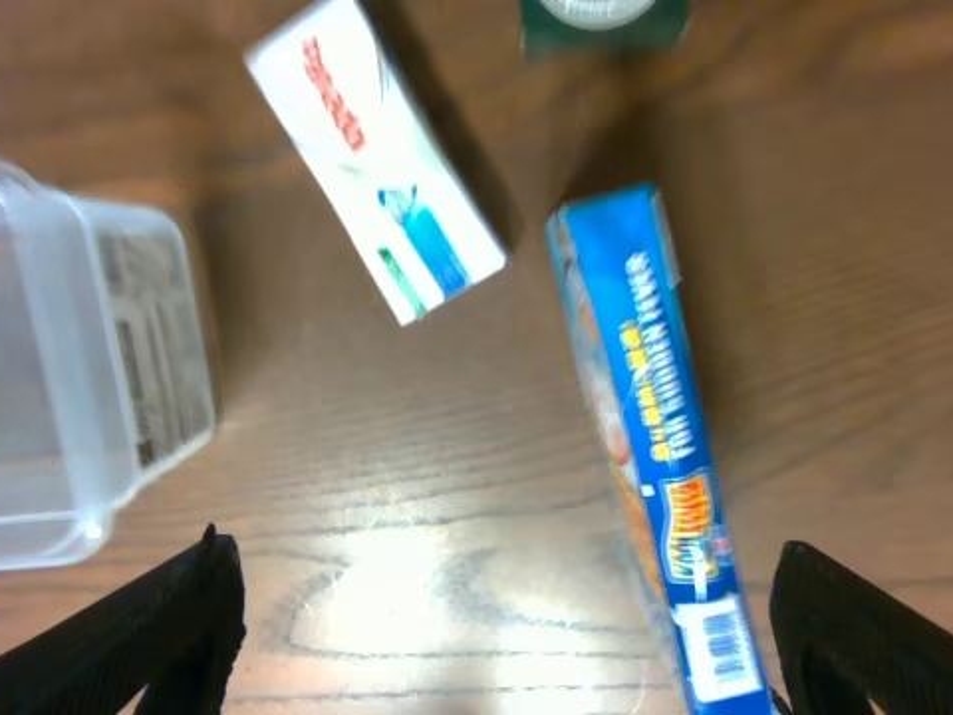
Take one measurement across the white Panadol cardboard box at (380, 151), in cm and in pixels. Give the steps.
Actual span ≈ 4.7 cm
Opposite edges: (322, 186), (423, 127)
Span in the image = √((423 − 322)² + (186 − 127)²) = 117 px
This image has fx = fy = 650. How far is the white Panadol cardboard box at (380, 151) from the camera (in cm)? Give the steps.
Distance = focal length × actual span / span in the image = 650 × 4.7 / 117 = 26.1 cm
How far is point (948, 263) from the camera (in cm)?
26.9
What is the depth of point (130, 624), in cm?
6.9
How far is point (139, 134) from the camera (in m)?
0.28
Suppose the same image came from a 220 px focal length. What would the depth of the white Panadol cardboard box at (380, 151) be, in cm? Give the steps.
Distance = focal length × actual span / span in the image = 220 × 4.7 / 117 = 8.8 cm
